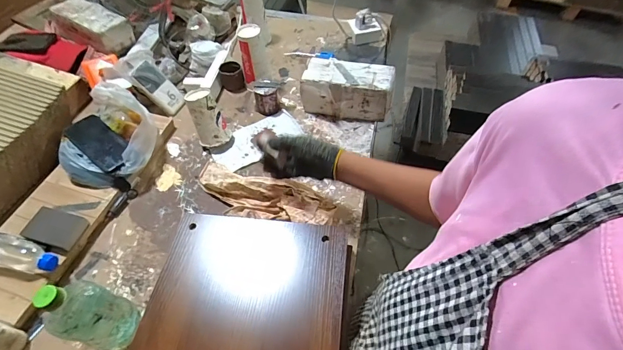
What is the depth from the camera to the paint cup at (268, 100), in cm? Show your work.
Edges: (267, 79), (267, 116)
Physical size across the line of sight ≈ 9.6 cm
Size in pixels = 116 - 79 = 37 px
Focal length ≈ 340 px
Depth = focal length * physical size / size in pixels = 340 * 9.6 / 37 = 88.2 cm
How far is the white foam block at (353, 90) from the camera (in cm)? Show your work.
Edges: (299, 83), (392, 95)
Physical size across the line of sight ≈ 23.6 cm
Size in pixels = sqrt((392 - 299)^2 + (95 - 83)^2) = 94 px
Depth = focal length * physical size / size in pixels = 340 * 23.6 / 94 = 85.4 cm
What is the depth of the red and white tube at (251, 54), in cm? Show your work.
Edges: (248, 23), (257, 80)
Physical size across the line of sight ≈ 15.5 cm
Size in pixels = sqrt((257 - 248)^2 + (80 - 23)^2) = 58 px
Depth = focal length * physical size / size in pixels = 340 * 15.5 / 58 = 90.9 cm
